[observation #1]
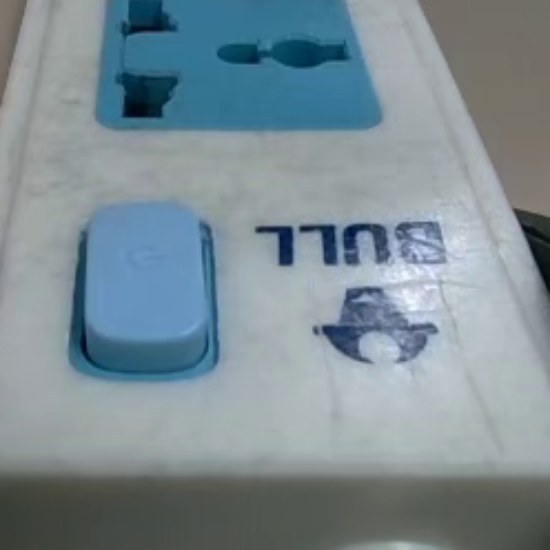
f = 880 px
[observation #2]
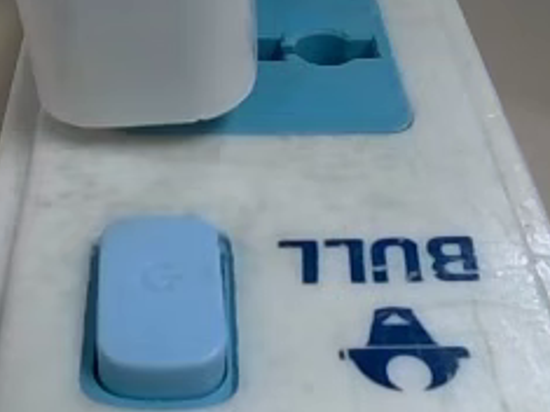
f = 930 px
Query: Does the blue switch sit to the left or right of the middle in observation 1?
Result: left
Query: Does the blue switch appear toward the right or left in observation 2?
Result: left
